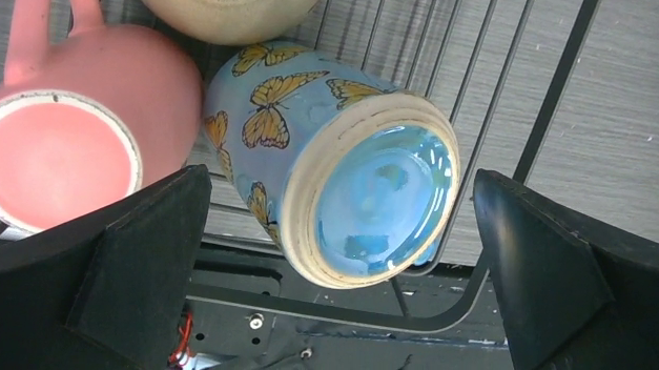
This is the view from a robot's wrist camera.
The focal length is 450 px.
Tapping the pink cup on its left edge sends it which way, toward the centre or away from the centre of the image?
toward the centre

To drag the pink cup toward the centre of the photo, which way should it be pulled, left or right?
right

